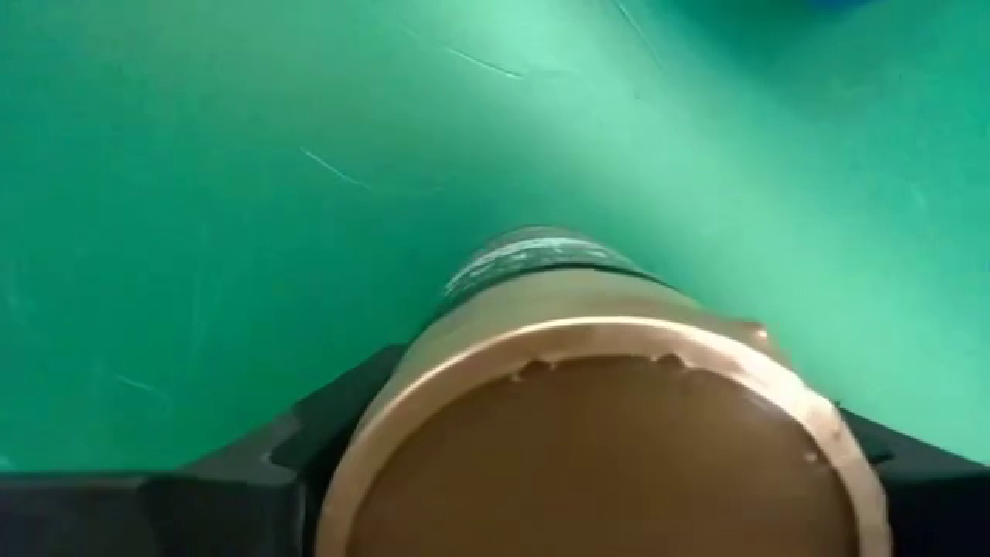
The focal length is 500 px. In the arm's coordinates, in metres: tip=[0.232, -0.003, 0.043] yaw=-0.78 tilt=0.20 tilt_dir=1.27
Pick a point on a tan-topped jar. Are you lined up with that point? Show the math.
Tan-topped jar: pixel (604, 426)
Going straight down, the gripper lands at: (552, 366)
Gap right in the image ≈ 0.005 m
Gap up in the image ≈ 0.011 m, ignoring height (the point only appears below the landing spot because of the viewpoint)
Image right, in the arm's axes = (cos(yaw), sin(yaw)) = (cos(-0.78), sin(-0.78)) = (0.711, -0.703)
Image up, in the arm's axes = (-sin(yaw), cos(yaw)) = (0.703, 0.711)
Move = gap right · image right + gap up · image up = 0.005 · (0.711, -0.703) + 0.011 · (0.703, 0.711) = (0.011, 0.004) m
Goal = tip + move = (0.232, -0.003) + (0.011, 0.004) = (0.243, 0.001) m
Distance to move = √(0.011² + 0.004²) = 0.012 m
Lined up (within 0.02 m)? 0.012 < 0.02, so yes
